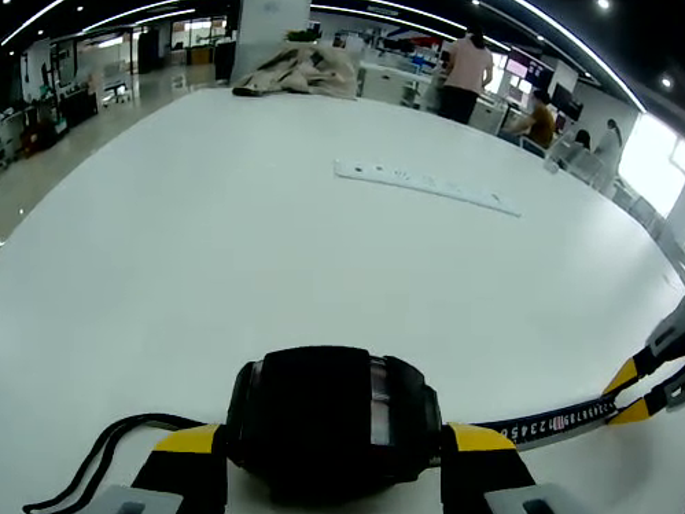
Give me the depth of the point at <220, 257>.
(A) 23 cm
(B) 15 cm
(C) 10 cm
A
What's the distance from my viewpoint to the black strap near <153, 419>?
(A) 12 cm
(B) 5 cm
A
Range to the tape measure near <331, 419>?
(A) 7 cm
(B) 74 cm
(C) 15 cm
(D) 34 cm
A
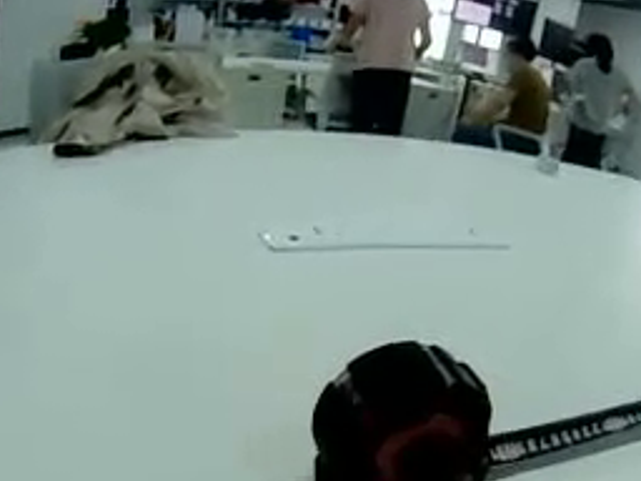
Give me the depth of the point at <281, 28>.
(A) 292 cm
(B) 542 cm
B
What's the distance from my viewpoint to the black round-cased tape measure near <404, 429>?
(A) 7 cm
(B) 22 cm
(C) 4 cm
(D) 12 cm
B
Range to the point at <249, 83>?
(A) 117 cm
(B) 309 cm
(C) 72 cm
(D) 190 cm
B
